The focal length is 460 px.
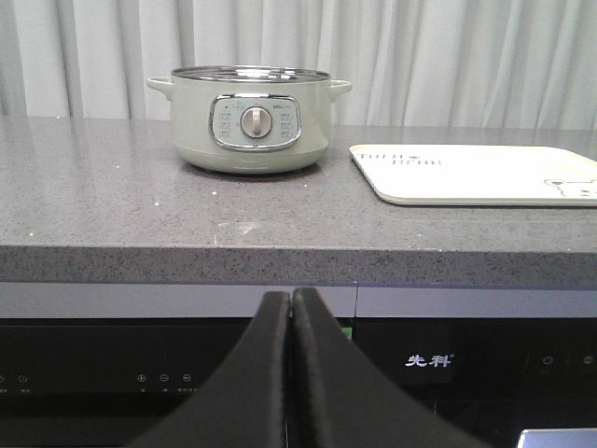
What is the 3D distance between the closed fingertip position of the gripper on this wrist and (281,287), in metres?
0.352

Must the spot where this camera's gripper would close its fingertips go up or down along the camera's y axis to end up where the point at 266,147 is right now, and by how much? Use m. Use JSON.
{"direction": "up", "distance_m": 0.104}

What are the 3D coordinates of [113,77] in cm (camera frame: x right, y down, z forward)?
(-37.6, -27.5, 101.4)

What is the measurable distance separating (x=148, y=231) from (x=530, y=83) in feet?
3.087

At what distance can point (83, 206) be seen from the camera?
537 millimetres

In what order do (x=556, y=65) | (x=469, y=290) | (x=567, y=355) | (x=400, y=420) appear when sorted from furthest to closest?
(x=556, y=65)
(x=567, y=355)
(x=469, y=290)
(x=400, y=420)

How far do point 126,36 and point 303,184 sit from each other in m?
0.621

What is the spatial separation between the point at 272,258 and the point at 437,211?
21.6cm

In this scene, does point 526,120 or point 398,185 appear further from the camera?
point 526,120

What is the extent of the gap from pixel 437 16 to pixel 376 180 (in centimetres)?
54.6

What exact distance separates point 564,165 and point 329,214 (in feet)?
1.435

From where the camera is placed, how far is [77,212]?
0.521m

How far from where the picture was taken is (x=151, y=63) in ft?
3.269

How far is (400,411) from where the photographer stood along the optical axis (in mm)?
67

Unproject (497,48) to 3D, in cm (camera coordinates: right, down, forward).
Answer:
(45.7, -33.6, 100.8)

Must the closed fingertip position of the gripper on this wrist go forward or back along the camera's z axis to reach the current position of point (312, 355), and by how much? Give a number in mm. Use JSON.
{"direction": "back", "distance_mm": 34}

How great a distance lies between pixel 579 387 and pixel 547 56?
2.501 ft

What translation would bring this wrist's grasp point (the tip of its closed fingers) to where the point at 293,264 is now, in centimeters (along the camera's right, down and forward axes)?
(0.7, 3.0, 33.4)

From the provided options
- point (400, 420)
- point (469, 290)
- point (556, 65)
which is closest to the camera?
point (400, 420)

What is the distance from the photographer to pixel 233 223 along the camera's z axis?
0.499m

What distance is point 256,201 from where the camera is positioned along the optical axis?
56.6 cm

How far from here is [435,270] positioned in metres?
0.459

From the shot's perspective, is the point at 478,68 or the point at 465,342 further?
the point at 478,68

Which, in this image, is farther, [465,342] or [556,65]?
[556,65]

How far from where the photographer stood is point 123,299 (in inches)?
18.49

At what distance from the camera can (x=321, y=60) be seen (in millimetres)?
1002

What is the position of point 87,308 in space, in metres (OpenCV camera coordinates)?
(-0.201, 0.106, 0.473)
